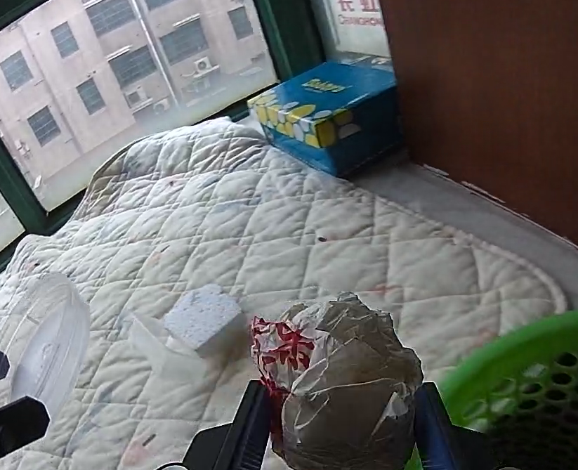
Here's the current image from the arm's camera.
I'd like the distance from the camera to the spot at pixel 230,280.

That's 443 mm.

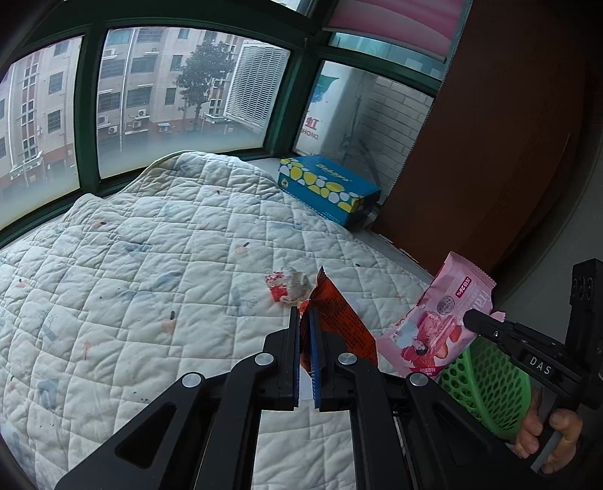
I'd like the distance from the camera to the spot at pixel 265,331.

That's 290 mm.

